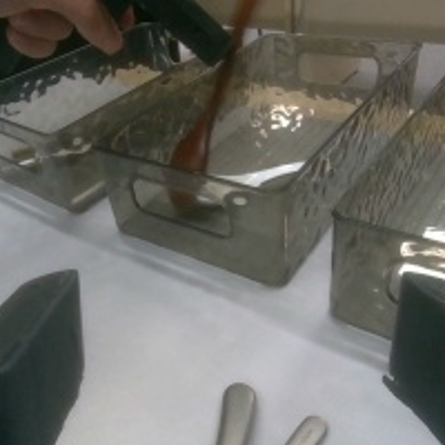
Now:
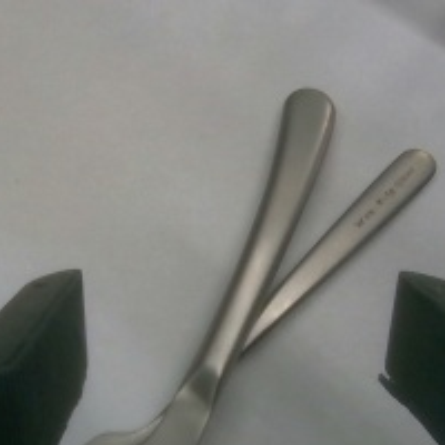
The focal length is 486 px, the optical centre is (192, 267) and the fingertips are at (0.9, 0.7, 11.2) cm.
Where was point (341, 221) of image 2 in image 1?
out of view
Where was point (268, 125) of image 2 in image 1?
[214, 409]
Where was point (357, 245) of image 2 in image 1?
out of view
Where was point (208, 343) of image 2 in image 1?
out of view
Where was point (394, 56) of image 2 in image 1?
[292, 356]
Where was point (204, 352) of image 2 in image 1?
out of view
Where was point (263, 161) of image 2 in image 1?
[212, 433]
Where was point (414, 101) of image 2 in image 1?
[308, 383]
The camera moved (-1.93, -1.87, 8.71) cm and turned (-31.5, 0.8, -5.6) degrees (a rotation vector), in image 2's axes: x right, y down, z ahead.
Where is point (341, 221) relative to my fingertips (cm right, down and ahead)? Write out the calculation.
In image 1: out of view, so can't triangulate
Depth by eye ~ 15.7 cm
Right of the camera = (x - centre x) * depth / focal length = (341 - 192) * 15.7 / 486 = 4.8 cm
Down from the camera = (y - centre y) * depth / focal length = (221 - 267) * 15.7 / 486 = -1.5 cm
From the fingertips = (right, down, depth) - fingertips = (4.8, -1.5, 15.7) - (0.9, 0.7, 11.2) = (3.9, -2.2, 4.5) cm
Between the fingers? no
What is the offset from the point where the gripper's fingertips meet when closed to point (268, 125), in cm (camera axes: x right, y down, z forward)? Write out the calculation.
In image 1: (214, 409)
Lens distortion: small
With the camera's turn undone = (214, 409) rotated by (31.5, -0.8, 5.6) degrees = (206, 136)
Shift in x = 206 - 268 = -62 px
Pixels from centre = 206 - 192 = 14 px
Depth = (focal length * move right - pixels from centre * move ahead) / shift = (486 * (-1.93) - 14 * 8.71) / (-62) = (-937.98 - 121.94) / (-62) = -1059.92 / (-62) = 17.1 cm
Right of the camera = (x - centre x) * depth / focal length = (268 - 192) * 17.1 / 486 = 2.7 cm
Down from the camera = (y - centre y) * depth / focal length = (125 - 267) * 17.1 / 486 = -5.0 cm
From the fingertips = (right, down, depth) - fingertips = (2.7, -5.0, 17.1) - (0.9, 0.7, 11.2) = (1.8, -5.7, 5.9) cm
Between the fingers? no
